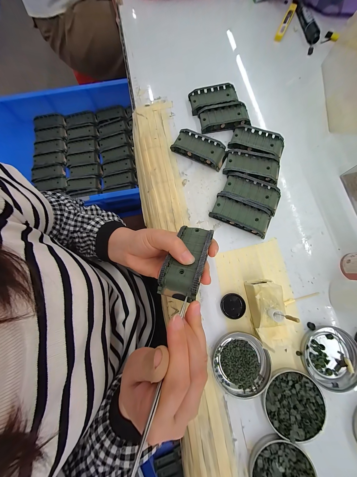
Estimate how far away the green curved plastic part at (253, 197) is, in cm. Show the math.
Edges: (226, 181), (278, 202)
Physical size ≈ 9.7 cm
Size in the image = √((278 - 226)² + (202 - 181)²) = 56 px
Focal length ≈ 160 px
Depth = focal length · physical size / size in the image = 160 · 9.7 / 56 = 27.7 cm
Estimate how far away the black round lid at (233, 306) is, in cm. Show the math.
Edges: (233, 293), (233, 319)
Physical size ≈ 4.0 cm
Size in the image = 319 - 293 = 26 px
Depth = focal length · physical size / size in the image = 160 · 4.0 / 26 = 24.6 cm
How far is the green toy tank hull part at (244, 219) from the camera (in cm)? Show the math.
Edges: (214, 204), (268, 226)
Physical size ≈ 9.7 cm
Size in the image = √((268 - 214)² + (226 - 204)²) = 58 px
Depth = focal length · physical size / size in the image = 160 · 9.7 / 58 = 26.8 cm
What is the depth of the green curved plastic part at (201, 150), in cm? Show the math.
Edges: (177, 137), (225, 158)
Physical size ≈ 9.7 cm
Size in the image = √((225 - 177)² + (158 - 137)²) = 52 px
Depth = focal length · physical size / size in the image = 160 · 9.7 / 52 = 29.8 cm
